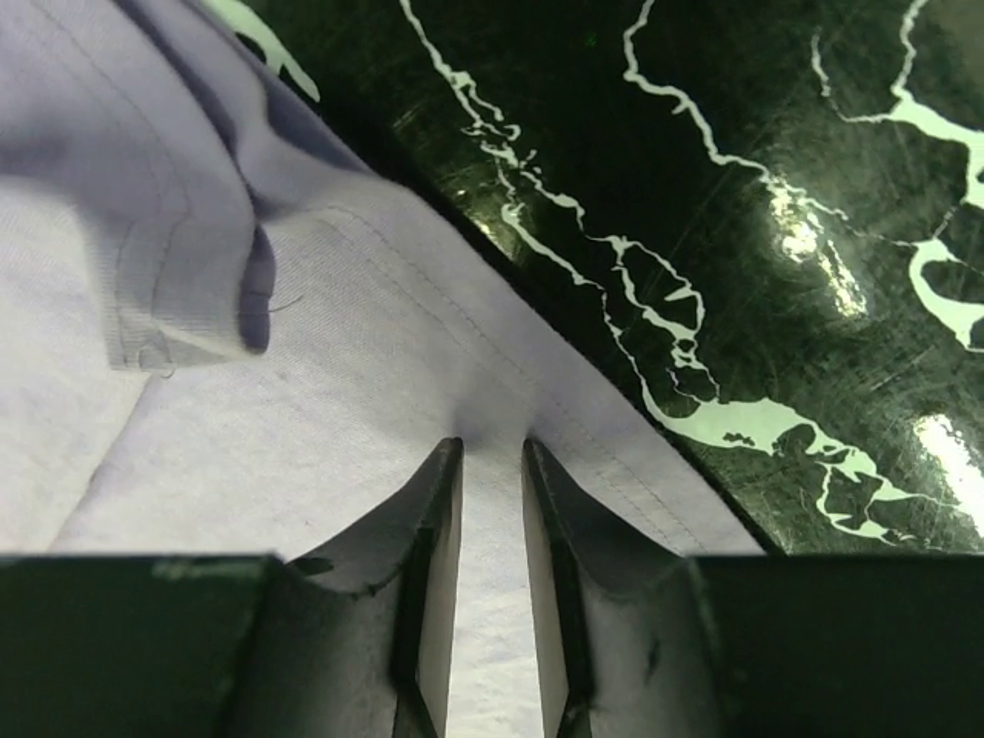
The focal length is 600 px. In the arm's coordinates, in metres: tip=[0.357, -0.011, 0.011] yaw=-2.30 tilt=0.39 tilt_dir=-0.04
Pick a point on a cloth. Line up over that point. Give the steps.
Cloth: pixel (179, 415)
Spot straight below the gripper: (494, 446)
Gap right in the picture ≈ -0.092 m
Gap up in the picture ≈ -0.005 m (as if seen from straight overhead; perspective puts the point's pixel above the landing spot)
Picture right, in the arm's axes = (cos(yaw), sin(yaw)) = (cos(-2.30), sin(-2.30)) = (-0.666, -0.746)
Picture up, in the arm's axes = (-sin(yaw), cos(yaw)) = (0.746, -0.666)
Move = gap right · picture right + gap up · picture up = -0.092 · (-0.666, -0.746) + (-0.005) · (0.746, -0.666) = (0.058, 0.072) m
New position = tip + move = (0.357, -0.011) + (0.058, 0.072) = (0.415, 0.061) m
Length of the move = √(0.058² + 0.072²) = 0.092 m
Lined up before the move (within 0.02 m)? 0.092 ≥ 0.02, so no
